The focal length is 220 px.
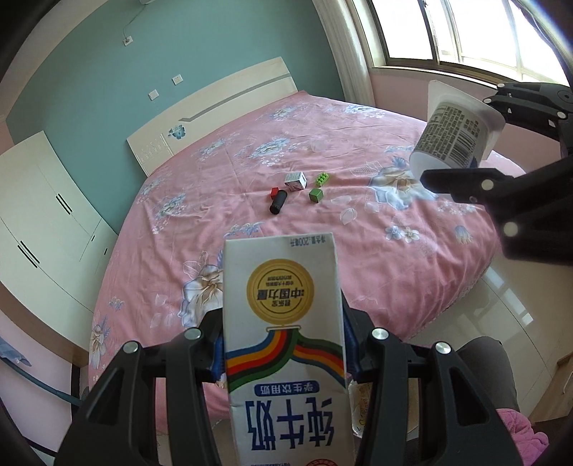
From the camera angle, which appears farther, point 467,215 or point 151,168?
point 151,168

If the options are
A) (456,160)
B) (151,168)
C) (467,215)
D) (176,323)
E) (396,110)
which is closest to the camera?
(456,160)

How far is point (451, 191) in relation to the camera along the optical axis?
0.093m

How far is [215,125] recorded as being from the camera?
189.5cm

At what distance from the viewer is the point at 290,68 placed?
1.792m

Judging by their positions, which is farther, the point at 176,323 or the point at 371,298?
the point at 176,323

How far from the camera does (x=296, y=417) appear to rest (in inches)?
2.55

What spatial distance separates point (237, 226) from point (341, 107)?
3.569 ft

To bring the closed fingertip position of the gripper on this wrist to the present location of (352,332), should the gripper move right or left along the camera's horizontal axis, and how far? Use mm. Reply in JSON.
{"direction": "right", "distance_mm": 27}

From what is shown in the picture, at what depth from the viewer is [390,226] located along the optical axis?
474 mm

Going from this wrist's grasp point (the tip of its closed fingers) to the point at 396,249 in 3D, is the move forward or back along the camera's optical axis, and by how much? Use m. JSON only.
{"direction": "forward", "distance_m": 0.300}

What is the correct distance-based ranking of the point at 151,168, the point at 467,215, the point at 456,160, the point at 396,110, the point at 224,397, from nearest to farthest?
1. the point at 456,160
2. the point at 224,397
3. the point at 467,215
4. the point at 396,110
5. the point at 151,168

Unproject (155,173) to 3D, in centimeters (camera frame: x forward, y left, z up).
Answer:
(180.1, 131.3, 63.2)

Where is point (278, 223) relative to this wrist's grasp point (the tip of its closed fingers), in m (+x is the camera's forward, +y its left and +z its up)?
(0.502, 0.030, 0.077)

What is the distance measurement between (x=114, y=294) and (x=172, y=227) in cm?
41.0

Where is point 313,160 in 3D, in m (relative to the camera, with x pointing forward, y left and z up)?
(0.819, -0.096, 0.304)

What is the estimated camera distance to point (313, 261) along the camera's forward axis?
0.297ft

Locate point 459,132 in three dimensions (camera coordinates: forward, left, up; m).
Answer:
(0.092, -0.104, 0.064)

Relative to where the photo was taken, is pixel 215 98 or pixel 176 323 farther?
pixel 215 98

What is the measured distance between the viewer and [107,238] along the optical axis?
77.57 inches

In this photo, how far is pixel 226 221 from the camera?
0.732 meters

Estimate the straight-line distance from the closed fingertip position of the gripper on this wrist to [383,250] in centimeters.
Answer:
37.4

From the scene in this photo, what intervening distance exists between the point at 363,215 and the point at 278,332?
1.635 feet

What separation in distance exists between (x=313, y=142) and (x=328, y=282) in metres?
0.978

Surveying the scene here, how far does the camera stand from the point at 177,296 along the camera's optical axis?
570 millimetres

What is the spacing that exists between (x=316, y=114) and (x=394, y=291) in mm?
1247

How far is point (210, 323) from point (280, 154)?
3.214ft
